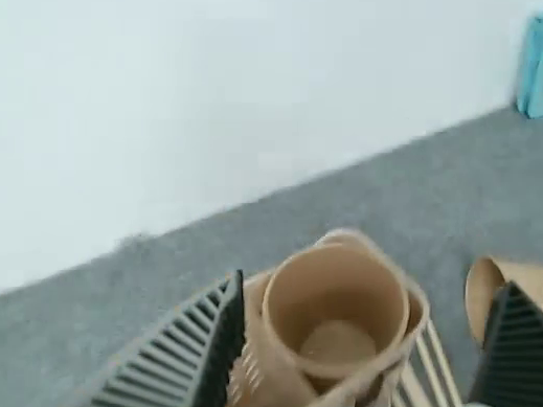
greater camera distance (the surface at column 103, row 338, the surface at column 391, row 74): The surface at column 391, row 74.
farther one between the surface at column 19, row 67 and the surface at column 514, row 18: The surface at column 514, row 18.
camera depth of the surface at column 118, row 30: 38.0 cm.
viewer distance to the surface at column 130, row 256: 48.9 cm.
